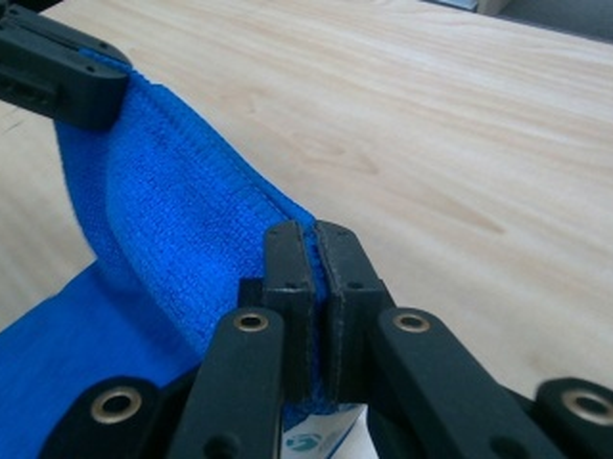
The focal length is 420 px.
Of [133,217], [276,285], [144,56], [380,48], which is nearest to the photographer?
[276,285]

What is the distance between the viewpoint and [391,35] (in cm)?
33.0

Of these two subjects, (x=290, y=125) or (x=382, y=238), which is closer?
(x=382, y=238)

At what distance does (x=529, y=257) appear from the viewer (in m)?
0.203

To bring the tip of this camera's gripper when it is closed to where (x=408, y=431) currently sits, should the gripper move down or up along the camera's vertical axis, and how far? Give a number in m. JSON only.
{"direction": "down", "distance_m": 0.021}

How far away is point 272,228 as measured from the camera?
0.097 meters

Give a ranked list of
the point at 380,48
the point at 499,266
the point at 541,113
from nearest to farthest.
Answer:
the point at 499,266, the point at 541,113, the point at 380,48

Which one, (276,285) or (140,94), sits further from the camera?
(140,94)

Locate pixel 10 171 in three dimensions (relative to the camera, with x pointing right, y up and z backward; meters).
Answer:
(-0.204, 0.040, -0.267)

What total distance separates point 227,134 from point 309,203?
8.3cm

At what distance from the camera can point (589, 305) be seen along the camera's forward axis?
0.616 ft

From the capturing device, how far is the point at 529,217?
0.714 ft

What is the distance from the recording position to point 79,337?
0.616 ft

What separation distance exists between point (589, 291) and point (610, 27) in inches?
59.59

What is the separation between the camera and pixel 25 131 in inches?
11.52

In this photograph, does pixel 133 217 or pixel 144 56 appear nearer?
pixel 133 217

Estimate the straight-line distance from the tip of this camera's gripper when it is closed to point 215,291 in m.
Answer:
0.026

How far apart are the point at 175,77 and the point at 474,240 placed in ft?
0.816

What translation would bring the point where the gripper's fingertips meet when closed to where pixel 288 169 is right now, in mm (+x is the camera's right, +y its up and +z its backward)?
(-10, 45, -136)

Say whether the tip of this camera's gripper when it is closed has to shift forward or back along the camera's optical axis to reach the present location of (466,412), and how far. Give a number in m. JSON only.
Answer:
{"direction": "back", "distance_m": 0.060}

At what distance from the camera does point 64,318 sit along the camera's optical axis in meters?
0.194

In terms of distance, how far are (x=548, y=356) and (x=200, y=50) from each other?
320 mm

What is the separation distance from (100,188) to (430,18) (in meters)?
0.302

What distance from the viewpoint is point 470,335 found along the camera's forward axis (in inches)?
7.16

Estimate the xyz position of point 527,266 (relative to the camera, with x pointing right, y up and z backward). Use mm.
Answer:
(101, -17, -201)

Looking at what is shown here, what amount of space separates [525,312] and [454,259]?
3.7 centimetres

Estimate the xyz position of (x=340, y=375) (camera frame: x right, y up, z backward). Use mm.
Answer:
(6, -28, -79)
